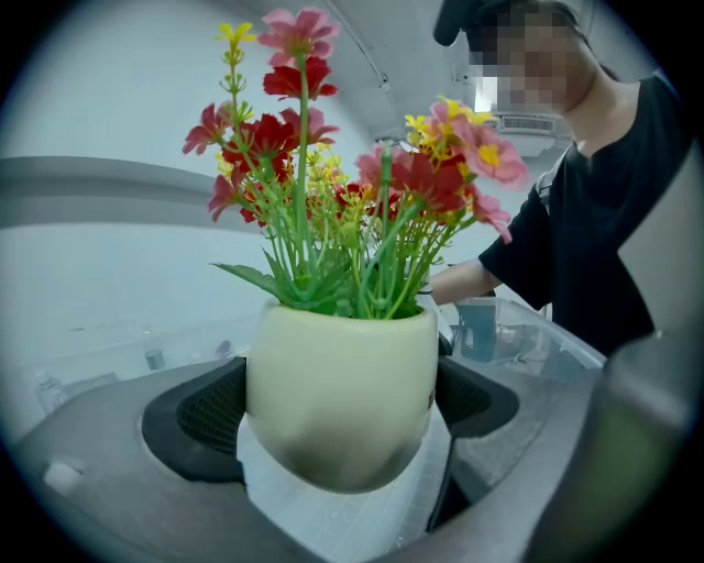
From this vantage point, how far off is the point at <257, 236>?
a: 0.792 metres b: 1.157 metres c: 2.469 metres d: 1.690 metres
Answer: a
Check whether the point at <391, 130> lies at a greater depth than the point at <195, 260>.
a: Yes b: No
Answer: a
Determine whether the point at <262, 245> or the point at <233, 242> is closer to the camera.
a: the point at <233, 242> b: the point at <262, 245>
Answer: a
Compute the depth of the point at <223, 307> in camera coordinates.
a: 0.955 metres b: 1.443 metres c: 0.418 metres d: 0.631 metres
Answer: d
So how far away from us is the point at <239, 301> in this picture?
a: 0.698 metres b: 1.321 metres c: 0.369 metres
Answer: a
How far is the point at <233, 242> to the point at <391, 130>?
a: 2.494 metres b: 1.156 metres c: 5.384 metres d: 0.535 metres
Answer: a
